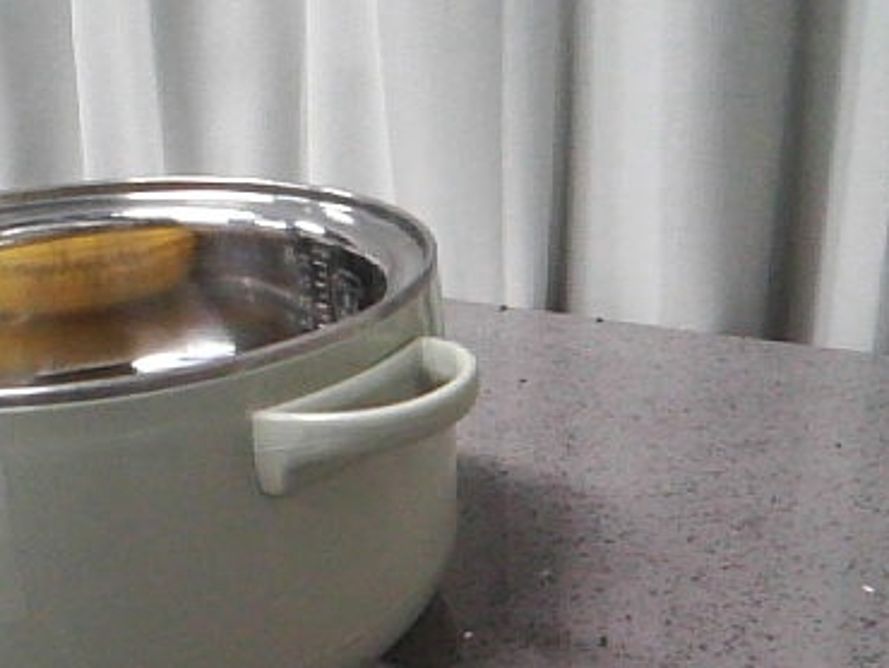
the pot distance to camera: 30 cm
length (the handle @ (325, 426)): 7 cm
the handle @ (325, 426) camera depth: 31 cm
